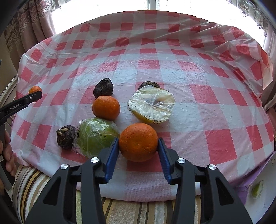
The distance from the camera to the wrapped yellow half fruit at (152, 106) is 5.3 in.
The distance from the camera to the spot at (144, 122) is 5.1 in.
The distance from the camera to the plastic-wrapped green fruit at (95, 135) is 4.4 in.
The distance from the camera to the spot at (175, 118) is 6.1 in.
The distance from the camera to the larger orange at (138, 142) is 4.0 in.
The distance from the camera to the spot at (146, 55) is 11.6 in.
